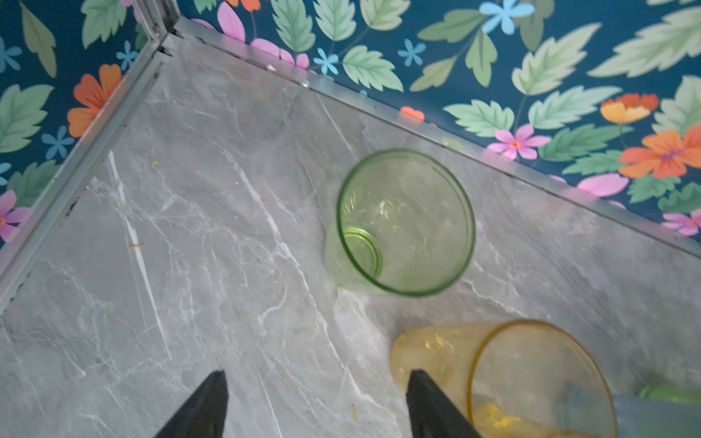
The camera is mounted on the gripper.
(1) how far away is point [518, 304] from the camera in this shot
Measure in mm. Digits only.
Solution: 329
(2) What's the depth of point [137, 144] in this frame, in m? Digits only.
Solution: 0.280
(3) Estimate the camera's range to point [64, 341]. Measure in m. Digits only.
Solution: 0.219
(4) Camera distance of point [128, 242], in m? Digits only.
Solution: 0.253
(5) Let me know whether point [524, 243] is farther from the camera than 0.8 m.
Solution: Nope.
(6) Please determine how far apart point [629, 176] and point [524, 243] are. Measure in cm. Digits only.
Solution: 15.2
